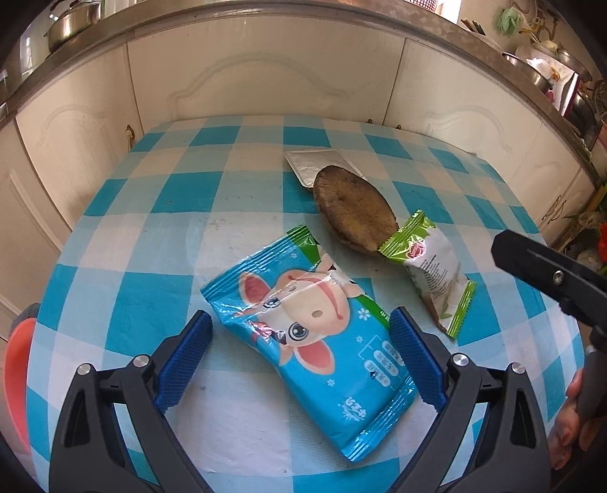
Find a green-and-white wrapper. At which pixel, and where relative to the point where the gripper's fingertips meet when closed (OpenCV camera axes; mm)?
(433, 266), offset (82, -24, -4)

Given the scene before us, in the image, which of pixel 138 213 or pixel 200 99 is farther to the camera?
pixel 200 99

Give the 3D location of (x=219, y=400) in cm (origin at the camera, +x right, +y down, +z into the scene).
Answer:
(-4.0, 7.5, 9.2)

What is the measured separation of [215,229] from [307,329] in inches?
3.85

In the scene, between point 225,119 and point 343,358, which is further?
point 225,119

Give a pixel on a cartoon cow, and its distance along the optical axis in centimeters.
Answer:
[315, 326], 10.7 centimeters

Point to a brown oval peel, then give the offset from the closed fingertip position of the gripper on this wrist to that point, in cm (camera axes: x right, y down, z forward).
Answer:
(353,209), offset (3.6, -6.1, 2.1)

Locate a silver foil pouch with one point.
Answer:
(319, 165)

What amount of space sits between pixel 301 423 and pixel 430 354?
68 mm

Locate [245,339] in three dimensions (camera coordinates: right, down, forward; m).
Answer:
(-0.026, 0.043, 0.103)

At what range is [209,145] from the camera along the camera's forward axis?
0.763ft

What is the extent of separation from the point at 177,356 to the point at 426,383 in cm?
9.6

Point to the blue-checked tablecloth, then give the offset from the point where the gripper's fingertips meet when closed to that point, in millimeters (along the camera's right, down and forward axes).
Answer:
(159, 247), offset (-99, -36, 13)

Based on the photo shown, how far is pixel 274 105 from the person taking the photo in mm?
295

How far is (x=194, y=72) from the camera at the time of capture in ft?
0.77

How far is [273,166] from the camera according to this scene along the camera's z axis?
21.3cm

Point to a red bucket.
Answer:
[17, 376]

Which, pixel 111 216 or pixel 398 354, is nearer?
pixel 398 354

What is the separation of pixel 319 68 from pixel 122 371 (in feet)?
1.18

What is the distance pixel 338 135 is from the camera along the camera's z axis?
0.27m

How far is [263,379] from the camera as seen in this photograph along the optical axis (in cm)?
10.2

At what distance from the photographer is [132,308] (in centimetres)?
11.3

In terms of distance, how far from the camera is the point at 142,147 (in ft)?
0.76
